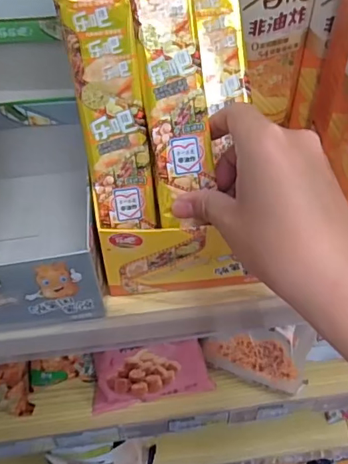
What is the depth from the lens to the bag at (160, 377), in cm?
54.5
